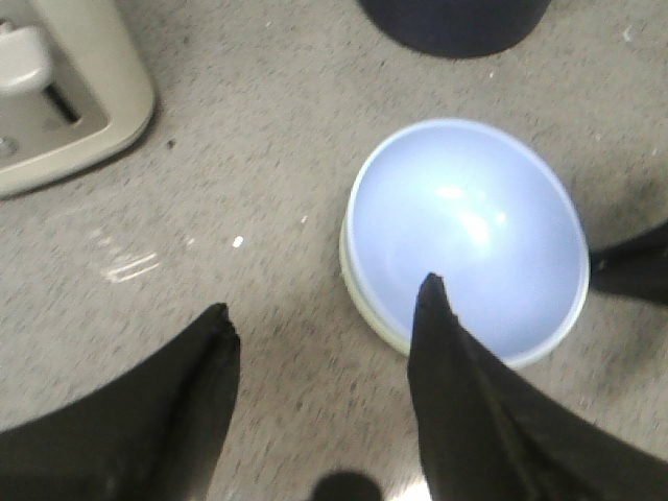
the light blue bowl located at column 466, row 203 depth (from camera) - 32.9 centimetres
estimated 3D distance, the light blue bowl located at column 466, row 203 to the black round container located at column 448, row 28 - 13.5 centimetres
